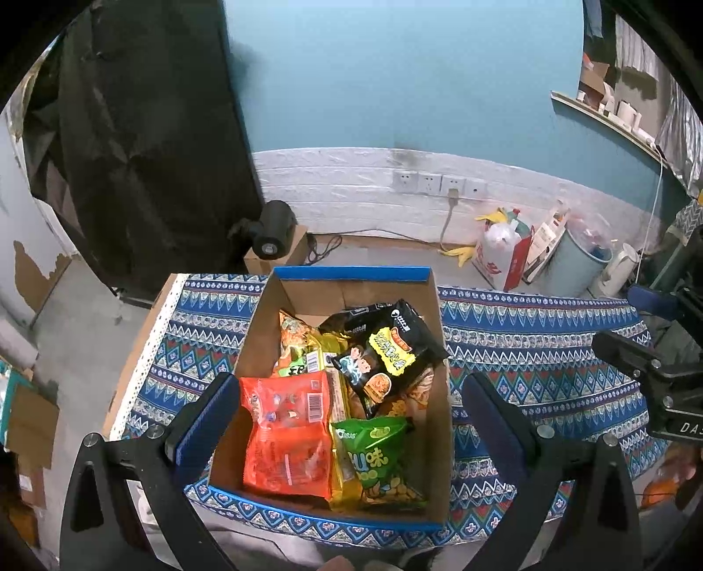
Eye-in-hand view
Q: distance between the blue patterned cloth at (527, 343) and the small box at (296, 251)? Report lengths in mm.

Approx. 796 mm.

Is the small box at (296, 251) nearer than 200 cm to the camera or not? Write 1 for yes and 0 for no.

1

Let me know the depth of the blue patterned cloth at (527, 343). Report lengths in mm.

Approx. 391 mm.

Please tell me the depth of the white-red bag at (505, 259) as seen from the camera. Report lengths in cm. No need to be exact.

Approx. 77 cm.

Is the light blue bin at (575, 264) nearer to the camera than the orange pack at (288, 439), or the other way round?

The orange pack.

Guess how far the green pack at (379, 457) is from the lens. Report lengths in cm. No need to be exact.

Approx. 23 cm.

